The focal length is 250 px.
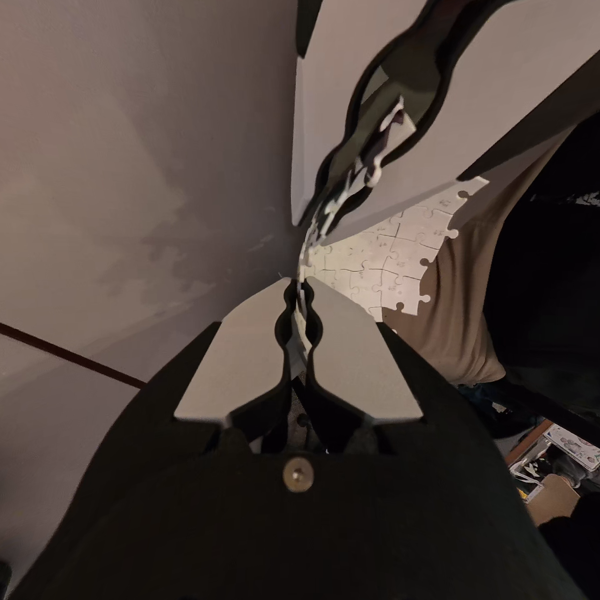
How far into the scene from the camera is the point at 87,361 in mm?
152

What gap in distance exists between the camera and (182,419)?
2.47 inches

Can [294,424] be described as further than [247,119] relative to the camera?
Yes

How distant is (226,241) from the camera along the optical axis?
14.3cm

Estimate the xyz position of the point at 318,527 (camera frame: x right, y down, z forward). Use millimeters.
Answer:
(3, 38, 43)

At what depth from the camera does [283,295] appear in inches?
4.33

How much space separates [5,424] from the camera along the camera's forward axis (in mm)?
147

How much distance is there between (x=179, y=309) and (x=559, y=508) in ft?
6.976

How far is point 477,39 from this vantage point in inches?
2.43

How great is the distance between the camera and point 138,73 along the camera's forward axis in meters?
0.098

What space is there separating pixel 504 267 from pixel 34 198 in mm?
374

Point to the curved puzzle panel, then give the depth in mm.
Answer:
(386, 259), 176 mm

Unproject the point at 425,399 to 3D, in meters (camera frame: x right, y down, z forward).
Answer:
(0.034, 0.027, 0.067)

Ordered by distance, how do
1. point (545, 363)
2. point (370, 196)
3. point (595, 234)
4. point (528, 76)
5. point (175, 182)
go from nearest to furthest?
1. point (528, 76)
2. point (370, 196)
3. point (175, 182)
4. point (595, 234)
5. point (545, 363)

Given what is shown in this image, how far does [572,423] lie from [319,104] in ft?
2.399

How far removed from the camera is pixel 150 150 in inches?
4.35

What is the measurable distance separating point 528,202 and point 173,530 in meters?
0.356

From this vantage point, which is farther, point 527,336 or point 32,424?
point 527,336
